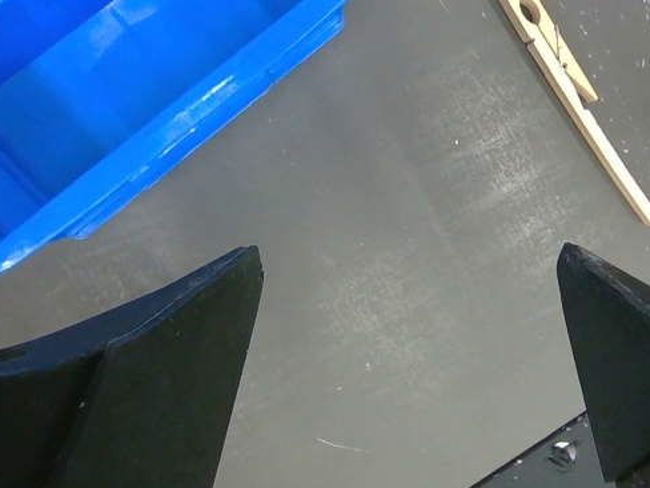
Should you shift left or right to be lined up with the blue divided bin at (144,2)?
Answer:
Left, judging by the image.
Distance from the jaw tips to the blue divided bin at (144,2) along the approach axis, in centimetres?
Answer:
Roughly 17.3 cm.
